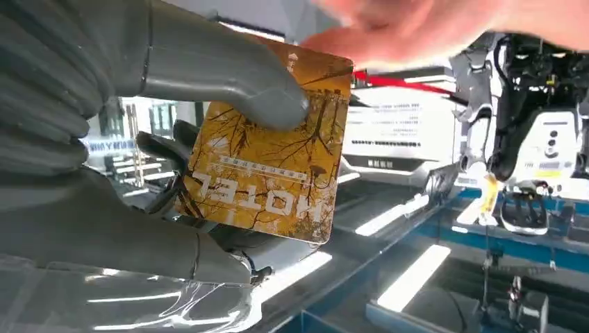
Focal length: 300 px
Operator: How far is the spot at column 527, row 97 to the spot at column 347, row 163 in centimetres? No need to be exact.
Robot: approximately 683 cm
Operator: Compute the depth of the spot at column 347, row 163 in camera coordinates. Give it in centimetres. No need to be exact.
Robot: approximately 832 cm
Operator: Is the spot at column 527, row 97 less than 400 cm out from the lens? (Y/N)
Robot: Y
